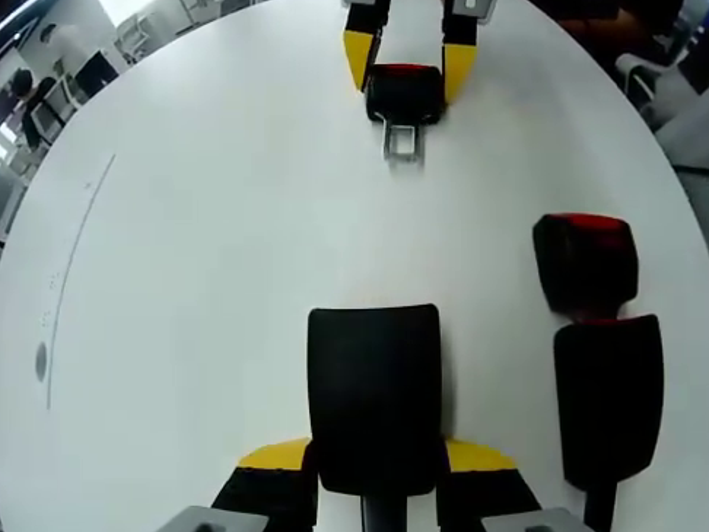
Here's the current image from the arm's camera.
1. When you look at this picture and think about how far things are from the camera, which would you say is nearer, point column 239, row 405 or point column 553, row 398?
Point column 553, row 398 is in front.
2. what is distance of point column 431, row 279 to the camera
About 14.6 centimeters from the camera.
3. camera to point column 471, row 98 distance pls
About 19.5 centimeters.
